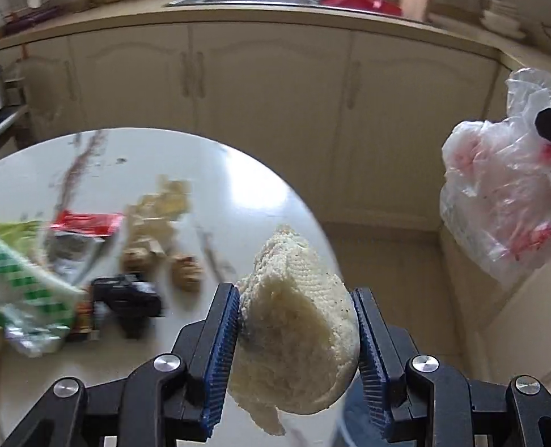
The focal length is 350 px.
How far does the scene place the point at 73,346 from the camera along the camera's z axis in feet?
0.734

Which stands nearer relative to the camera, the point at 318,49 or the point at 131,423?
the point at 131,423

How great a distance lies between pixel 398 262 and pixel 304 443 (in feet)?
3.571

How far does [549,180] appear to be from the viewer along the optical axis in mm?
144

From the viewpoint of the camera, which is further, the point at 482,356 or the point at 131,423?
the point at 482,356

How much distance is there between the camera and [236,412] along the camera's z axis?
7.77 inches

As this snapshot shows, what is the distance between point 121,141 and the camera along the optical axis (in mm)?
434

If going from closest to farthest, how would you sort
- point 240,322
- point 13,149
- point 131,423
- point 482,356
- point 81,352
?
point 131,423
point 240,322
point 81,352
point 482,356
point 13,149

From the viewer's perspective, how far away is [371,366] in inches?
3.31

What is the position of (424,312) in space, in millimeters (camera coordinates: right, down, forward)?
(471, 288, 1041)

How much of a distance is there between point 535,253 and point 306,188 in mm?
999

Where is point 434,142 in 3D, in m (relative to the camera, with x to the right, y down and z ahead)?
(0.466, -0.235, 0.951)

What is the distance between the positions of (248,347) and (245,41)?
0.890m

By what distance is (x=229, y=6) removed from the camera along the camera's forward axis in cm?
78.7

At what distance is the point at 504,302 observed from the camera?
0.700m

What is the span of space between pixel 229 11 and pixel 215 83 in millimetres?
214

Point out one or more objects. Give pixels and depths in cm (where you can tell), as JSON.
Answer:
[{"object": "blue bin", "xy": [365, 435]}, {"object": "round marble table", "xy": [189, 175], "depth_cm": 37.9}]

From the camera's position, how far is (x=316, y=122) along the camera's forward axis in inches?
38.38
